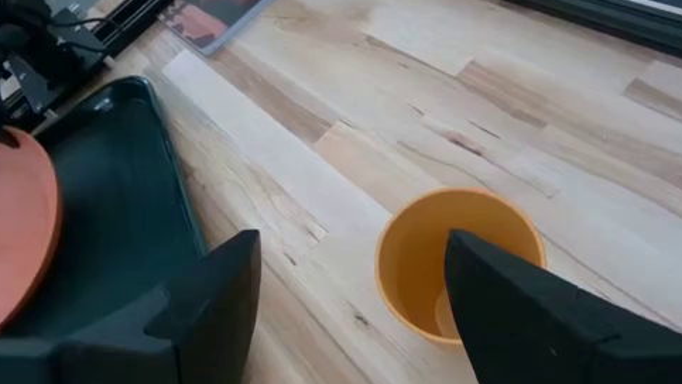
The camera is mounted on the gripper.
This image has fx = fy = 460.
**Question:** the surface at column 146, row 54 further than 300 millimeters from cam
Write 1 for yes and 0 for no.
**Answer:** 1

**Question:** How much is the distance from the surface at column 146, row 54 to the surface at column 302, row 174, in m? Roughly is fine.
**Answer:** It's about 0.35 meters.

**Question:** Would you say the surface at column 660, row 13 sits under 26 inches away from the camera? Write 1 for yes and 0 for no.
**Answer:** 1

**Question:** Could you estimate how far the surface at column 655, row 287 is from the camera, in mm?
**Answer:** 286 millimeters, roughly.

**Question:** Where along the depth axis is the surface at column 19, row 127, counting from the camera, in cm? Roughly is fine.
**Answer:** Estimated at 60 centimeters.

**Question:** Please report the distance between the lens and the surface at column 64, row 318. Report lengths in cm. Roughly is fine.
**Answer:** It's about 42 centimeters away.

